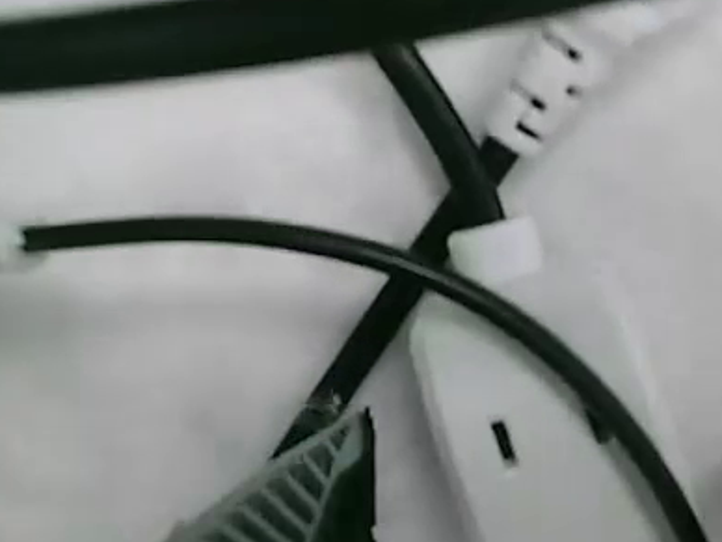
### Estimate, in the real 3D scene, the distance from the spot at (185, 285) to the white outlet socket at (544, 498).
A. 1.1 inches
B. 2.3 inches
B

### How far away from the viewer does the white outlet socket at (544, 498) sit?
A. 4.0 inches
B. 2.2 inches
C. 7.5 inches
D. 14.0 inches
A

### Which of the spot at (75, 176) or the spot at (257, 47) is the shorter distance from the camera?
A. the spot at (257, 47)
B. the spot at (75, 176)
A

### What's the z-distance of the spot at (488, 429) from the camera?
A. 2.2 inches
B. 1.2 inches
C. 4.0 inches
D. 0.6 inches
C

### How far is the spot at (75, 176) to the spot at (644, 190)?
A. 3.1 inches
B. 1.8 inches
C. 1.0 inches
A

### Depth reading at the spot at (644, 190)?
A. 4.4 inches
B. 6.2 inches
C. 8.9 inches
A

### Which is closer to where the photo was taken from, the spot at (702, 541) or the spot at (185, 285)?
A. the spot at (702, 541)
B. the spot at (185, 285)
A

### What's the distance from my viewpoint to the spot at (12, 382)?
A. 5.1 inches
B. 2.9 inches
A

